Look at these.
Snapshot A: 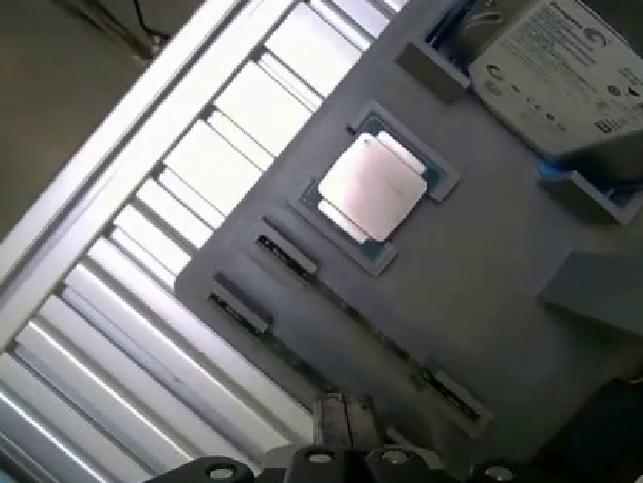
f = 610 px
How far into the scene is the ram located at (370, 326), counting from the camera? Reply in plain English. Roughly 30.6 centimetres from the viewpoint.
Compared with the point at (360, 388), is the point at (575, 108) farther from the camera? Nope
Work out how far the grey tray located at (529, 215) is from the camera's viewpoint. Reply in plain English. It's 30.7 centimetres away.
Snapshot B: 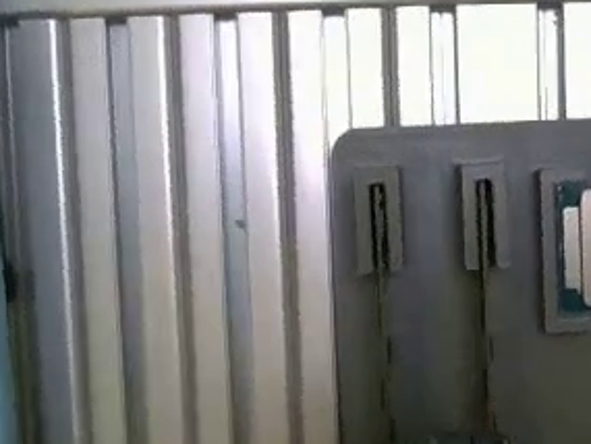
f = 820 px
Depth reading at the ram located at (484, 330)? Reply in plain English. Approximately 29.1 centimetres.
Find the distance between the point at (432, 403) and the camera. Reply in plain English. Approximately 29.7 centimetres.
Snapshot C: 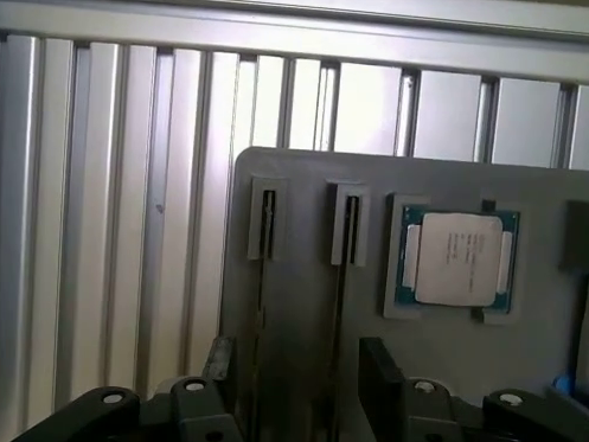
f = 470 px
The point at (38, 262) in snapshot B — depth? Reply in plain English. Estimated at 32.2 centimetres.
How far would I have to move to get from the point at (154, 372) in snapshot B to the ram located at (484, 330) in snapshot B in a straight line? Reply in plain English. Around 12.6 centimetres, point to point.
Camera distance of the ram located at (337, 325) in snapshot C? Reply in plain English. Estimated at 22.6 centimetres.
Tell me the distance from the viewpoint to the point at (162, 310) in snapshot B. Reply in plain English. It's about 31.8 centimetres away.
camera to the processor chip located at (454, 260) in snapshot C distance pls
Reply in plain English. Somewhere near 21.7 centimetres.
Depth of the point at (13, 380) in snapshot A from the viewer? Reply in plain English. The point at (13, 380) in snapshot A sits about 31.4 centimetres away.
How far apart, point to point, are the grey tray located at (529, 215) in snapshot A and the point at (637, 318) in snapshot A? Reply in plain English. 9.9 centimetres or so.
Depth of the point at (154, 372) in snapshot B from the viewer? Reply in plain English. It's 32.0 centimetres away.
